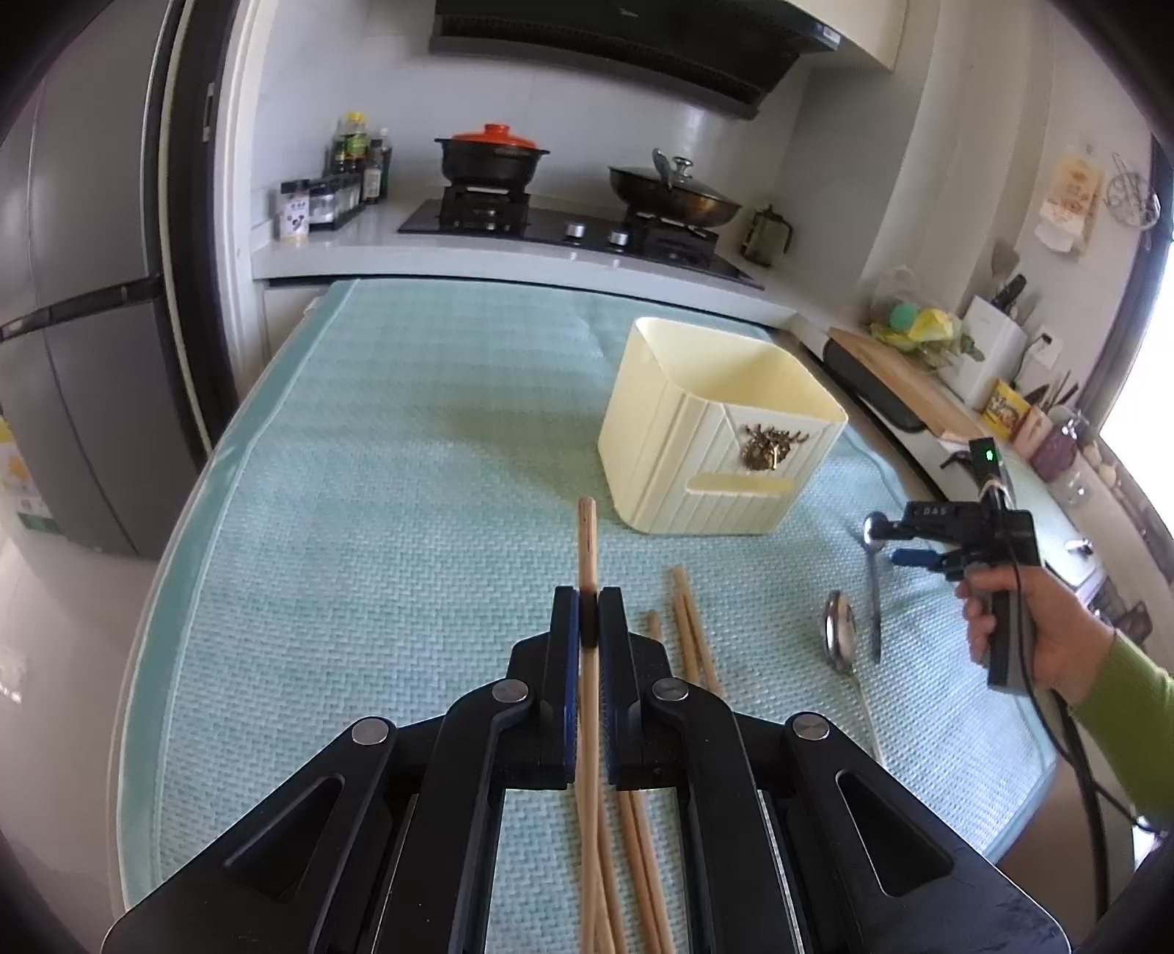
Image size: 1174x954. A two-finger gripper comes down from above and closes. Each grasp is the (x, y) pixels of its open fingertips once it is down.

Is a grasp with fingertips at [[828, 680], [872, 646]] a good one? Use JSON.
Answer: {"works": false, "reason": "slips"}

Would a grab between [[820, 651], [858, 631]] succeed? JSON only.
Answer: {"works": true}

